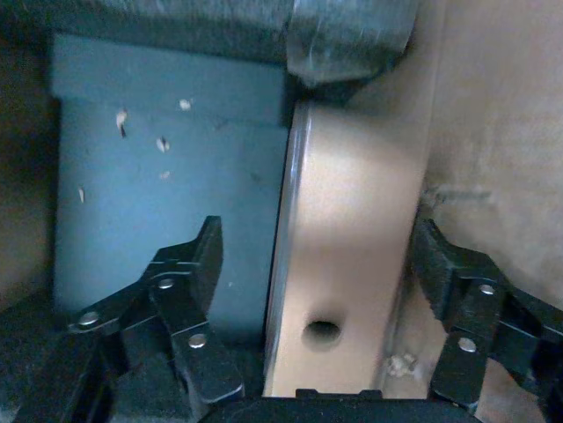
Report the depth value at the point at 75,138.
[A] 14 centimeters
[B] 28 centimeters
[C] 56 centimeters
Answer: [B]
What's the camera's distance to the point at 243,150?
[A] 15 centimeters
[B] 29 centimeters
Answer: [B]
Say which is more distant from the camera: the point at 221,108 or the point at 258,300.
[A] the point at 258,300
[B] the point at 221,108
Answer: [A]
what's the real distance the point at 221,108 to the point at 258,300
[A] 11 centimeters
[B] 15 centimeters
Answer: [B]
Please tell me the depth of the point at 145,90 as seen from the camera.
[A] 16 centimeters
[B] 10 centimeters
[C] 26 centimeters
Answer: [C]
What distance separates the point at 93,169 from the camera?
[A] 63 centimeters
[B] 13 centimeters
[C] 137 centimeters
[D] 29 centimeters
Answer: [D]
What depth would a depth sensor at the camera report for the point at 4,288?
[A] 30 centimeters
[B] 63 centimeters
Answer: [A]
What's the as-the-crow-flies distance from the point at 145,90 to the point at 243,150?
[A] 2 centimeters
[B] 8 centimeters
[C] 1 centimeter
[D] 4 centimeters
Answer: [B]
